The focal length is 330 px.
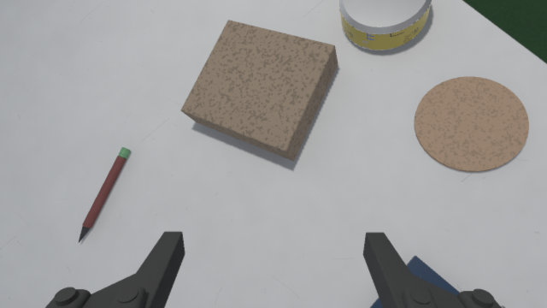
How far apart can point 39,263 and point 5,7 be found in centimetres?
43.7

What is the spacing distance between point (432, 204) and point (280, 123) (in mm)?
148

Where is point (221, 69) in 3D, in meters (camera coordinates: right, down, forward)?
(-0.053, -0.086, 0.334)

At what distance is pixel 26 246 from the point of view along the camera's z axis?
1.260 ft

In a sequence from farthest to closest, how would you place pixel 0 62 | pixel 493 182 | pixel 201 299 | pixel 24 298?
1. pixel 0 62
2. pixel 24 298
3. pixel 201 299
4. pixel 493 182

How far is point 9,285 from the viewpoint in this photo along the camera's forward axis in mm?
375

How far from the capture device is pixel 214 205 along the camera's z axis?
332 mm

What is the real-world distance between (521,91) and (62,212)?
49.0 centimetres

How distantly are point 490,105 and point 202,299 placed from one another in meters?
0.313

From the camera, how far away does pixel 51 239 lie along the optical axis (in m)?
0.376

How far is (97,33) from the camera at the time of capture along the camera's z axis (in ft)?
1.492

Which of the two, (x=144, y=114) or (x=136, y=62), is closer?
(x=144, y=114)

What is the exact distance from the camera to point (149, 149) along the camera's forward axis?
0.374m

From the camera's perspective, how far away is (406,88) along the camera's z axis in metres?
0.311

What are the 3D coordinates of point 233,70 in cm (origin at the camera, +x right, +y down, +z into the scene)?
(-4.0, -8.4, 32.9)

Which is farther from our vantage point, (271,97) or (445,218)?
(271,97)

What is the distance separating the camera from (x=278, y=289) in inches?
11.49
